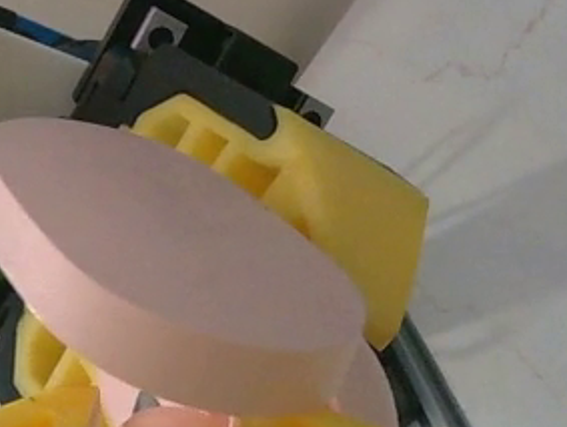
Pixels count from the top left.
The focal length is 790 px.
the surface at (549, 267) z distance from camera (centimeters) = 49.3
the surface at (423, 353) range from camera (centimeters) = 54.7
3D distance between the surface at (237, 145) and the surface at (473, 291) (centimeters) = 42.1
depth at the surface at (83, 7) (centimeters) = 71.4
measured depth of the surface at (463, 399) (centimeters) = 51.4
the surface at (473, 291) depth from viewpoint (centimeters) = 53.1
the surface at (83, 7) / the surface at (441, 337) distance (centimeters) = 43.4
